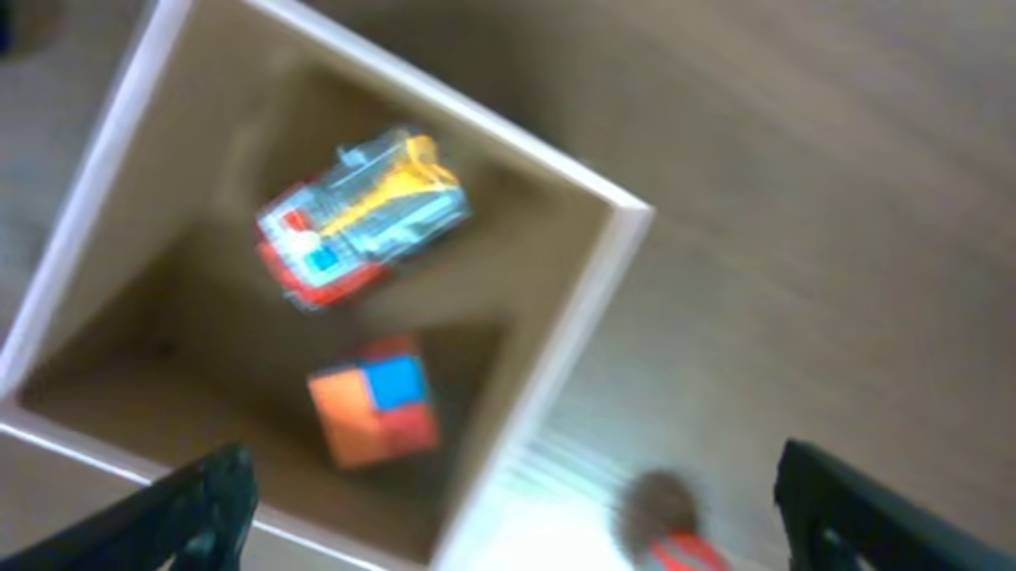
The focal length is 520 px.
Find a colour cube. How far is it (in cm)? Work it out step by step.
Location: (369, 395)
Opposite edges: (322, 423), (426, 388)
Size in pixels = √((426 − 322)² + (423 − 388)²) = 110 px
Real size ≈ 5.4 cm
Distance from the camera = focal length × real size / size in pixels = 520 × 5.4 / 110 = 25.5 cm
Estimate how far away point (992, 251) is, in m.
0.35
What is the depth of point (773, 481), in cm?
35.5
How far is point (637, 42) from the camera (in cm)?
30.3
